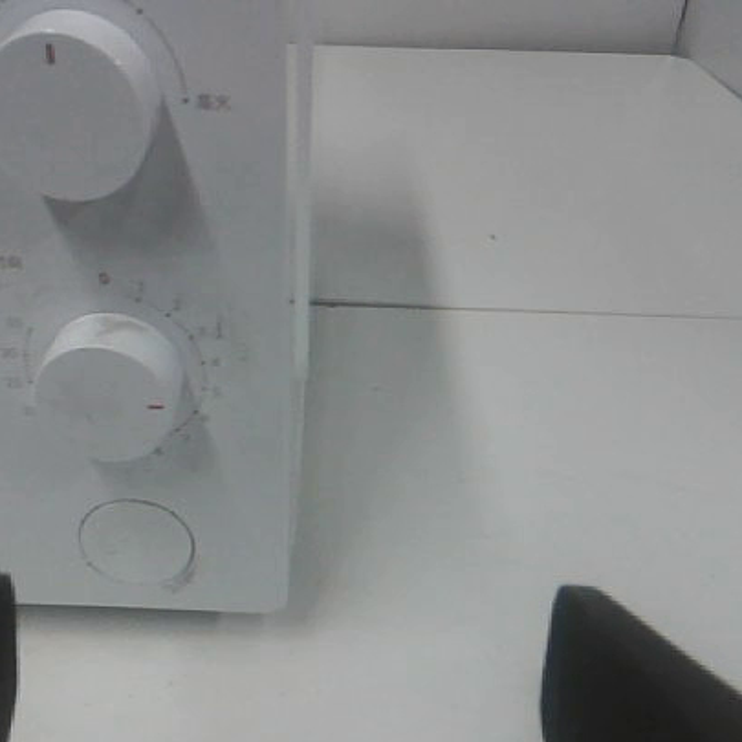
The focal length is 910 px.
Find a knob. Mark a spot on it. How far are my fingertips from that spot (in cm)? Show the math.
Where the fingertips would meet: at (291, 643), depth ≈ 12.0 cm
Knob: at (66, 96), depth ≈ 19.3 cm
Ahead = object depth - fingertip depth = 19.3 - 12.0 = 7.3 cm
Right of the fingertips ≈ -4.7 cm
Down from the fingertips ≈ -9.6 cm
Total distance = sqrt(ahead^2 + right^2 + down^2) = sqrt(7.3^2 + (-4.7)^2 + (-9.6)^2) = 12.9 cm
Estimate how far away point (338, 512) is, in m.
0.362
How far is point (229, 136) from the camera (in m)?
0.211
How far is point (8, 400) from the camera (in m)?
0.254
